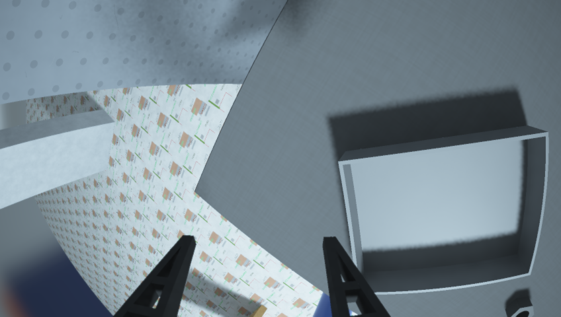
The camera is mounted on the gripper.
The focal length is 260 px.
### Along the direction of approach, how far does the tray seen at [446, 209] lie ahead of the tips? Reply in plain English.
0.074 meters in the pointing direction.

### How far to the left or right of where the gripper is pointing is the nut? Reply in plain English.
Approximately 0.265 meters to the right.

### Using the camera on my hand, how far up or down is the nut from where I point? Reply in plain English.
0.138 meters down in the wrist view.

